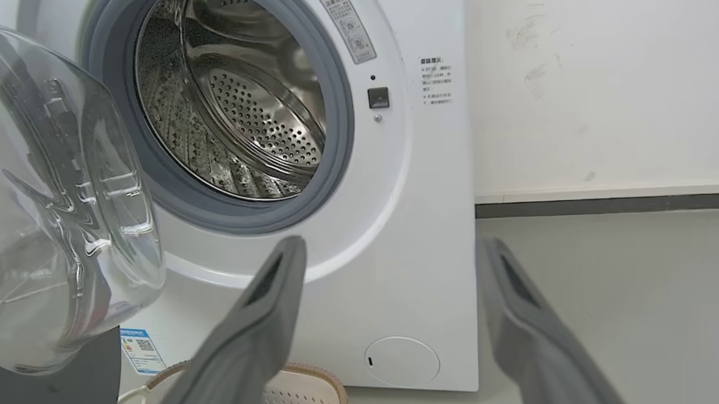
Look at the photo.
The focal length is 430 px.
Note to self: check how much farther point (330, 342) is from the camera than point (98, 43). Roughly is fine.
Answer: Roughly 117 millimetres.
Note to self: check how much farther point (557, 80) is from the camera than point (11, 309). Roughly is fine.
Answer: Roughly 684 millimetres.
Note to self: check how much farther point (179, 173) is from the camera than point (267, 299). Roughly is fine.
Answer: Roughly 553 millimetres.
For this image, determine the depth of point (159, 155). Roughly is fine.
Answer: Roughly 632 millimetres.
How far is point (98, 43) to point (159, 155)? Roughly is fine.
Answer: Roughly 164 millimetres.
Now find how far point (267, 299) is from point (330, 342). Roughly is fine.
Answer: Roughly 581 millimetres.
Measure point (557, 80) to point (11, 309), straight line. Roughly is fine.
Answer: Roughly 1010 millimetres.
